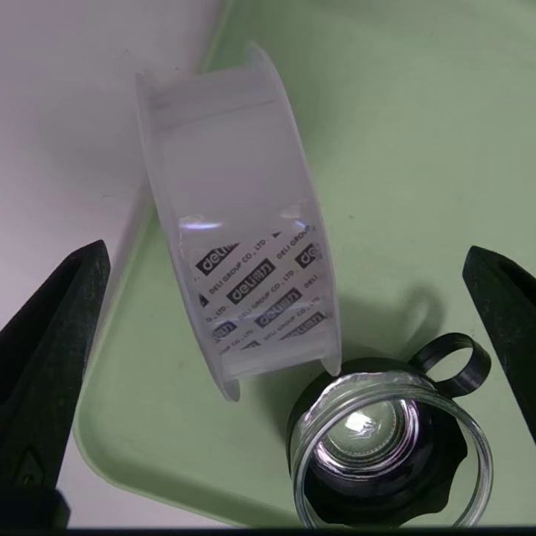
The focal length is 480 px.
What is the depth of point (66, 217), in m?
0.21
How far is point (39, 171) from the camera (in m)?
0.20
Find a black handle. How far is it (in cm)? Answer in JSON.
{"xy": [478, 372], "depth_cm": 18.6}
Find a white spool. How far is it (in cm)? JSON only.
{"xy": [233, 222], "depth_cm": 11.1}
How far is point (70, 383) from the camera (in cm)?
9.7
